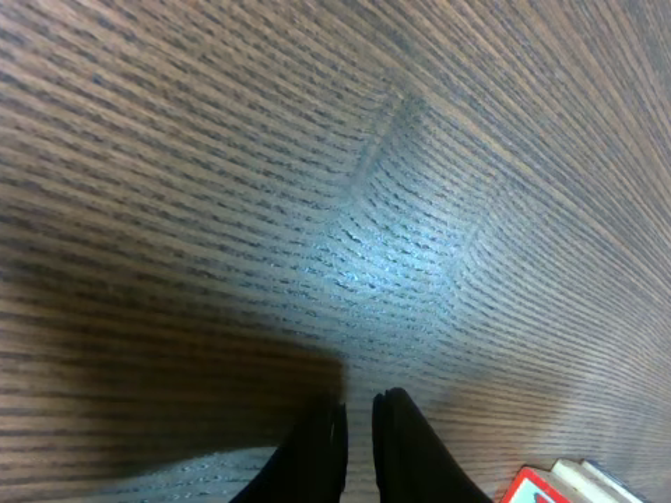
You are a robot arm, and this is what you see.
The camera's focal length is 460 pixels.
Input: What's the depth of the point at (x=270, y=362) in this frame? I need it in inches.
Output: Close to 3.3 in.
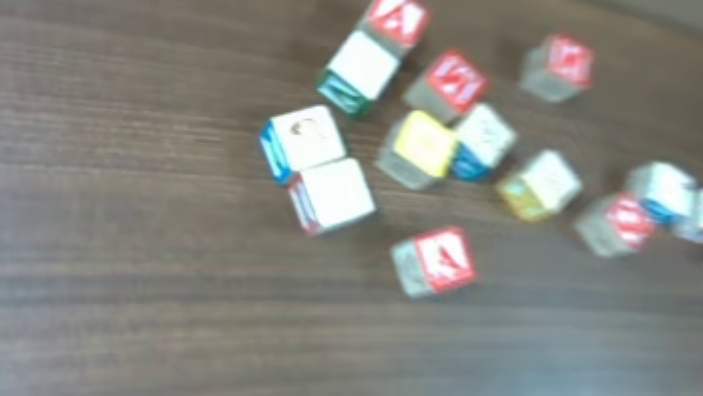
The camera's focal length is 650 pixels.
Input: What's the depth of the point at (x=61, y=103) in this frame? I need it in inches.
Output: Close to 13.1 in.
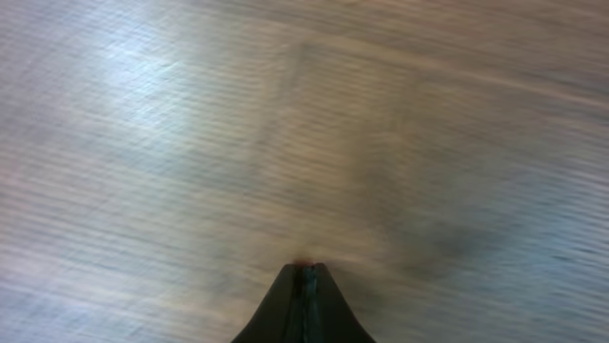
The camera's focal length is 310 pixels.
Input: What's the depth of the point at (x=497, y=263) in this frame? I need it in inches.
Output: Close to 3.8 in.
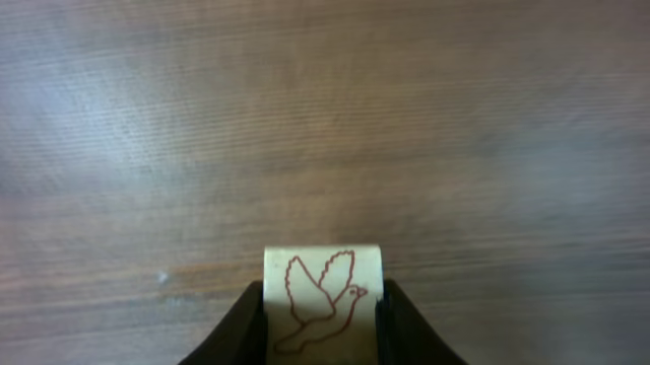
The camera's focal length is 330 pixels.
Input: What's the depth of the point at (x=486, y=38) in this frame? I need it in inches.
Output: Close to 5.6 in.
